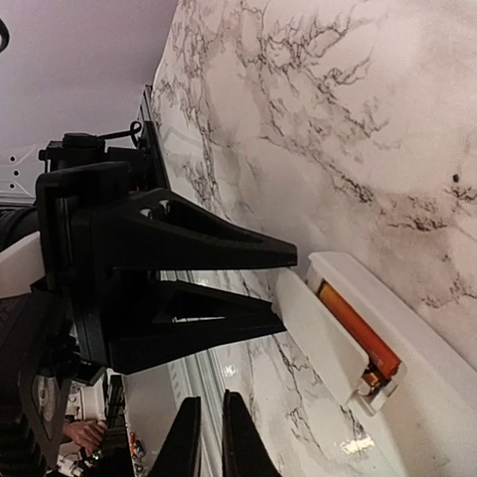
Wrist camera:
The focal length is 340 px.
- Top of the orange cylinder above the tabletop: 21 mm
